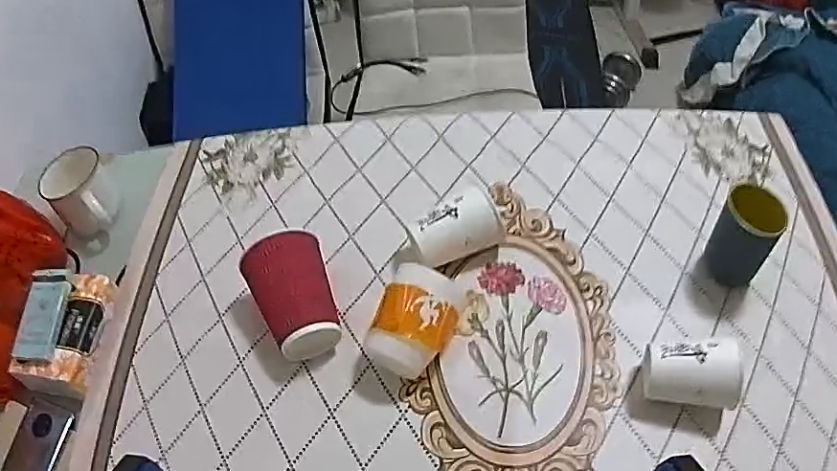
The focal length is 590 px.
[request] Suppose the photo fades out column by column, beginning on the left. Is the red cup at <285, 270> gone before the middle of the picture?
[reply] yes
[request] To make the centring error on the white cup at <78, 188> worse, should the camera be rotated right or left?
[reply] right
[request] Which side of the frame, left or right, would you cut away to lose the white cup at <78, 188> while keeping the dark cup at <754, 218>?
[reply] left
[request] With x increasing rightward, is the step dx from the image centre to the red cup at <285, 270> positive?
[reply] no
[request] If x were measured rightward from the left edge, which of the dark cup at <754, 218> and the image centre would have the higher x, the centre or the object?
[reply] the object
